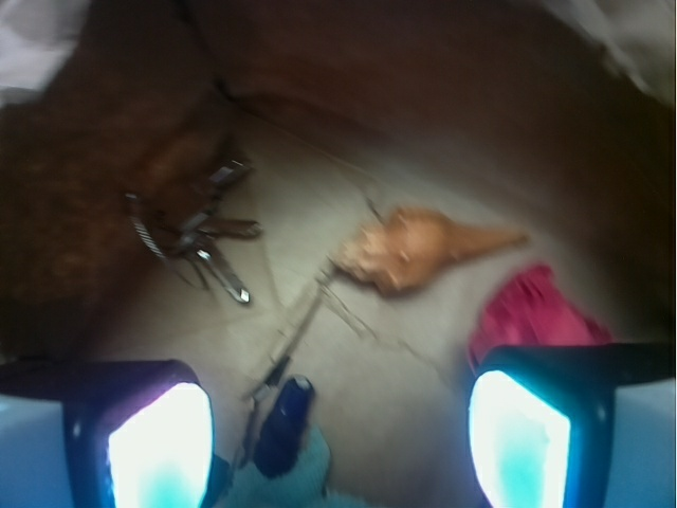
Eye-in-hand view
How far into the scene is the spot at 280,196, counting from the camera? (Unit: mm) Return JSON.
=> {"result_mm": 165}
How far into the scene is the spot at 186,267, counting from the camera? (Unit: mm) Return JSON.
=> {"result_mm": 161}
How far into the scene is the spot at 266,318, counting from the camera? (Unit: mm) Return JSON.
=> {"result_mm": 153}
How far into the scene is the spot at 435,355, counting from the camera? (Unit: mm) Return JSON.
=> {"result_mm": 146}
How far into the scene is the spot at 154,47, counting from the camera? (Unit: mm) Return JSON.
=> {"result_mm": 126}
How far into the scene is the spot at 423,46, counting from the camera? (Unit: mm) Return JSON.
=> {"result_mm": 117}
